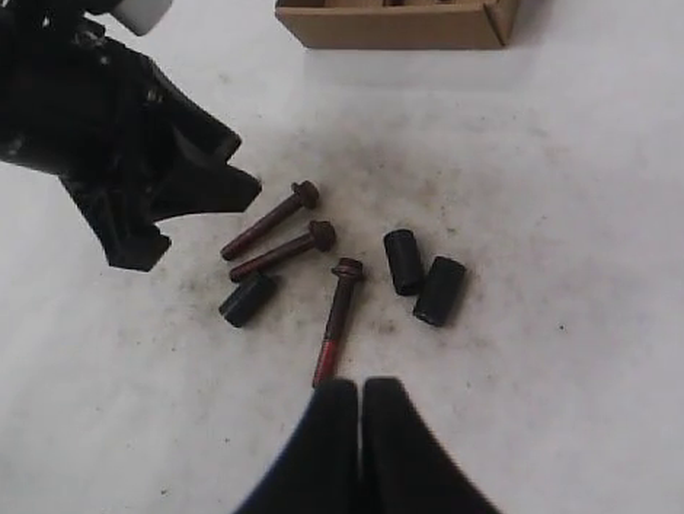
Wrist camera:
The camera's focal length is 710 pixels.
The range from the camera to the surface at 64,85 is 12 in.
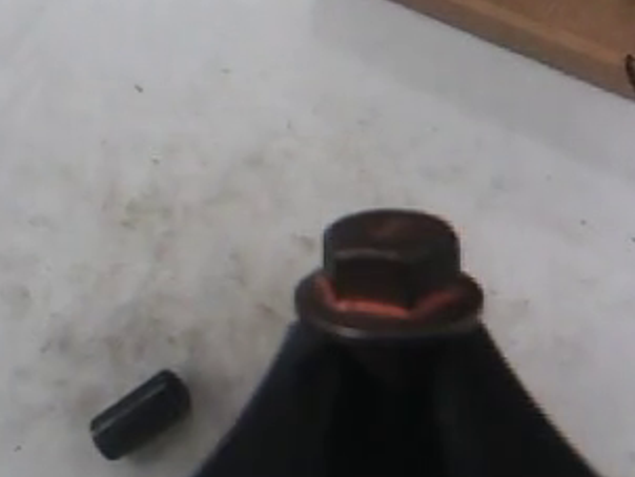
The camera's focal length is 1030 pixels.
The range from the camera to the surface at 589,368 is 14 in.
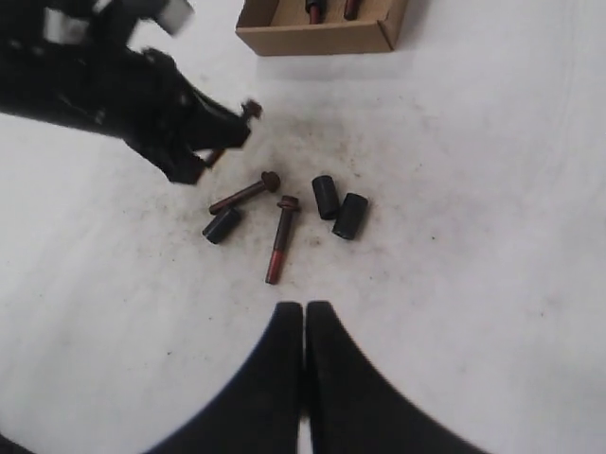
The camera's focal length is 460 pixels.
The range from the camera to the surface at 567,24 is 14 in.
